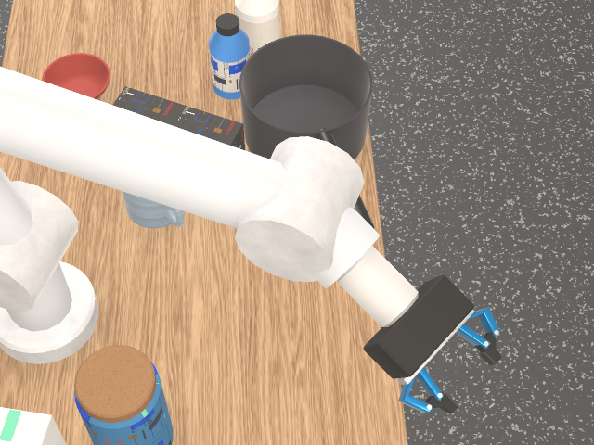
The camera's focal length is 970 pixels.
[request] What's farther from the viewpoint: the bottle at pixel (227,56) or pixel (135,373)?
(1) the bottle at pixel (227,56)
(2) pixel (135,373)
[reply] 1
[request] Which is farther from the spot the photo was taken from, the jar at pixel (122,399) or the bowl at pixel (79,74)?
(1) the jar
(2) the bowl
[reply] 2
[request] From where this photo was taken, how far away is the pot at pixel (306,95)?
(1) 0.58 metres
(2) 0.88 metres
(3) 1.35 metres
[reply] 3
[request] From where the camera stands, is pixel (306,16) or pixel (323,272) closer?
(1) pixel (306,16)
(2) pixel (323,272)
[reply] 2
